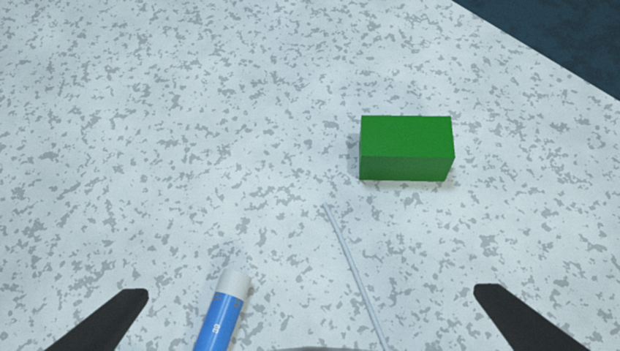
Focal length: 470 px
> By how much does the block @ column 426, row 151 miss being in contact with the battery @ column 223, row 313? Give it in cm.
11.2
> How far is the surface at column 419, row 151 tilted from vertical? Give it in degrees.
90
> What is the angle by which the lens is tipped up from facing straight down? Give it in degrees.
28
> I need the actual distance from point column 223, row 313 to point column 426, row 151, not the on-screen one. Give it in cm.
17.9
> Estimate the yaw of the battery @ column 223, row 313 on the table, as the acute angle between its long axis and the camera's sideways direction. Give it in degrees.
73
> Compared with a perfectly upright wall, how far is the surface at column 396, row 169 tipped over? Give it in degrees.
0
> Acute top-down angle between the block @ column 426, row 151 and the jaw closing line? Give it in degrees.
4
